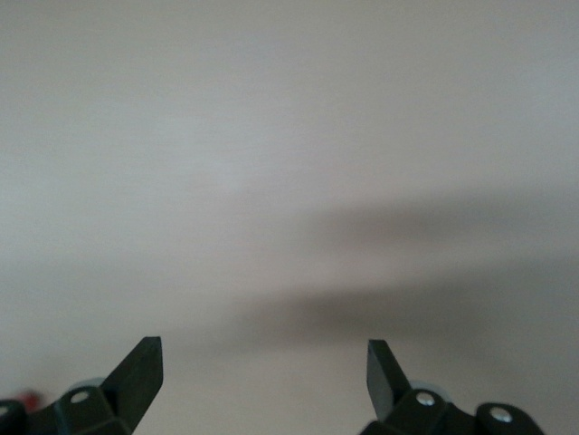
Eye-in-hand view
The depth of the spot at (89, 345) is 279 mm.
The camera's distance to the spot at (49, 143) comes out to 264 mm.
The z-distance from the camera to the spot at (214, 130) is 249 mm.
